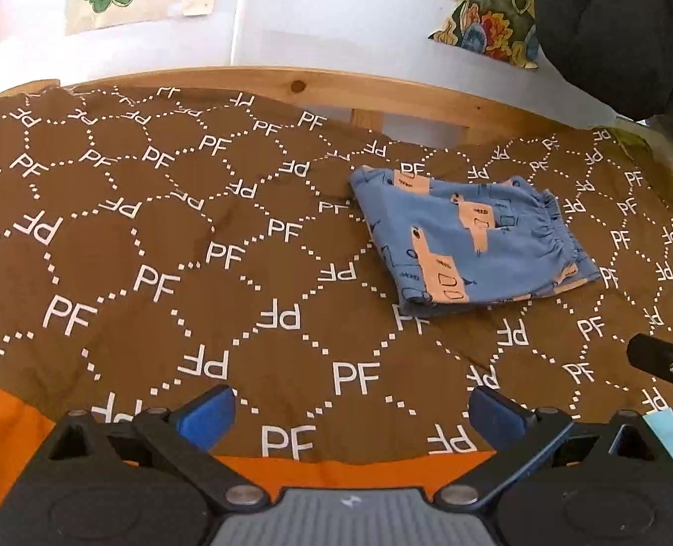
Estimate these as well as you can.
* **blue pants in view:** True.
* **wooden bed rail (x, y):** (298, 88)
* **camera range to the spot at (222, 228):** 32.3 centimeters.
* **the spot at (452, 159) compared to the orange sheet @ (359, 471), nearer:** The orange sheet @ (359, 471).
